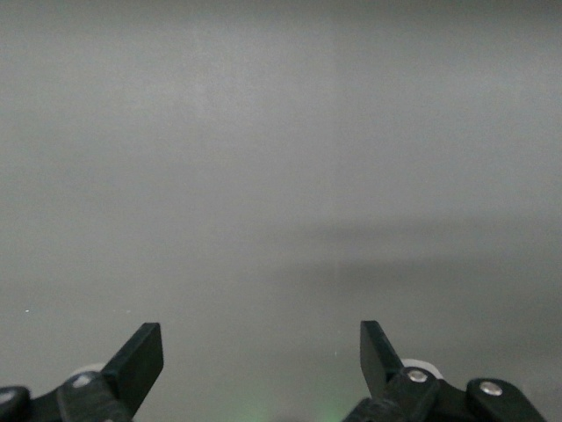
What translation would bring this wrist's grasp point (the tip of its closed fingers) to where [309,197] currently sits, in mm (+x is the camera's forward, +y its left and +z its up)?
(404, -53, 91)

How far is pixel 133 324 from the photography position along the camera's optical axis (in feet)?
2.031

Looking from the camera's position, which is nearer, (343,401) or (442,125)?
(442,125)

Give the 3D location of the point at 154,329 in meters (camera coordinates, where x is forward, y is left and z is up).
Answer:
(0.145, 0.056, -0.049)

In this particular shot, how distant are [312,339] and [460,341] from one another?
0.274 m

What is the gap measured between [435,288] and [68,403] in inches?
23.96

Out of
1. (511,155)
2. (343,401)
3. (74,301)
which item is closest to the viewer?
(511,155)

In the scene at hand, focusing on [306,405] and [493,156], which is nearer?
[493,156]

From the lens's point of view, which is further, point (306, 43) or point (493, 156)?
point (493, 156)

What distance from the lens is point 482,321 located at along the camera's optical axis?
0.615m

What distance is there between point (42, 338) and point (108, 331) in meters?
0.125

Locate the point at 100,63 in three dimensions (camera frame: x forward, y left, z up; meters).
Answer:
(0.525, 0.285, 0.235)

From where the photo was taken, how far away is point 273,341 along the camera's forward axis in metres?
0.625

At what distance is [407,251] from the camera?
58.8cm

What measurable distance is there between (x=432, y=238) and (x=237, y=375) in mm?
436

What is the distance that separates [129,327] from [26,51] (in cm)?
48.2

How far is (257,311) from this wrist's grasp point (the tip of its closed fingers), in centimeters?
46.3

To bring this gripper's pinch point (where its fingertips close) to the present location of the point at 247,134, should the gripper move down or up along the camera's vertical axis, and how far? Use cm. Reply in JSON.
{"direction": "up", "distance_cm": 19.0}

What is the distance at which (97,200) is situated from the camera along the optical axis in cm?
57.1

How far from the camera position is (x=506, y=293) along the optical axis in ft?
1.978

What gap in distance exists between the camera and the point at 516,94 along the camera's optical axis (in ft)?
1.748

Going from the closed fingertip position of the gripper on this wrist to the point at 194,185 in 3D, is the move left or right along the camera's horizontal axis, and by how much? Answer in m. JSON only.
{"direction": "left", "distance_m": 0.138}

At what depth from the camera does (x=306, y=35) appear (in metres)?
0.516

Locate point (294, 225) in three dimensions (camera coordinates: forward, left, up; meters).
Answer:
(0.579, -0.018, -0.018)

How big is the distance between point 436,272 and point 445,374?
8.13 inches

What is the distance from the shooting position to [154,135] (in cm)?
54.8

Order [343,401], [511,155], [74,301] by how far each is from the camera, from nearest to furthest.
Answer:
[511,155], [74,301], [343,401]
